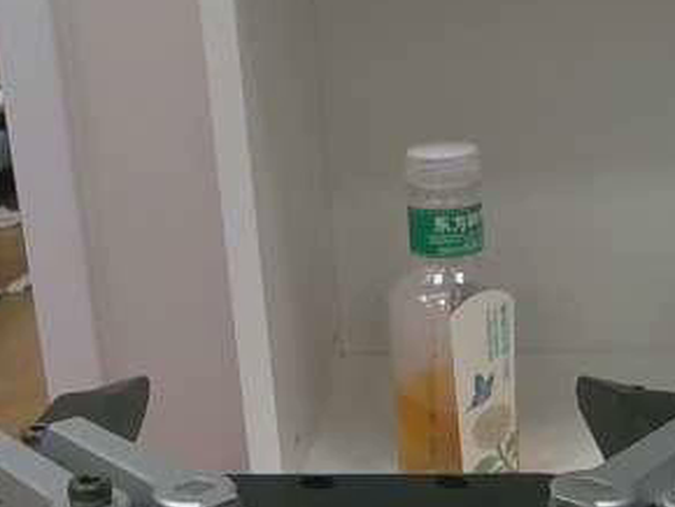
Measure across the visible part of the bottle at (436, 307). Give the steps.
Physical span ≈ 6.7 cm
Edge pixels: (389, 309), (512, 306)
Span in pixels = √((512 - 389)² + (309 - 306)²) = 123 px
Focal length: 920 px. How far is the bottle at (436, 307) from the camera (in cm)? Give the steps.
Distance from the camera = focal length × physical span / span in pixels = 920 × 6.7 / 123 = 50.1 cm
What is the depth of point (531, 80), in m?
0.67
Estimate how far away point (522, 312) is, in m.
0.71
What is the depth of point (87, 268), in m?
0.77
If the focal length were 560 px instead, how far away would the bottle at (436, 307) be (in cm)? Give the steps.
Distance from the camera = focal length × physical span / span in pixels = 560 × 6.7 / 123 = 30.5 cm
